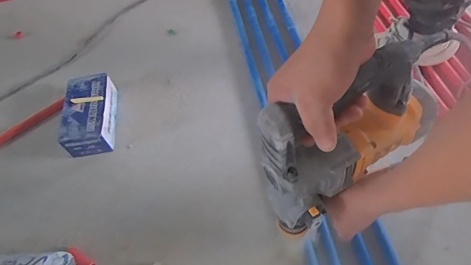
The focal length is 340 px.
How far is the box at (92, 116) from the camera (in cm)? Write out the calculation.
Edges: (91, 75), (85, 156)
Actual size ~ 18.8 cm
Apparent size = sqrt((91 - 85)**2 + (156 - 75)**2) = 81 px
Distance = focal length * actual size / apparent size = 340 * 18.8 / 81 = 78.9 cm
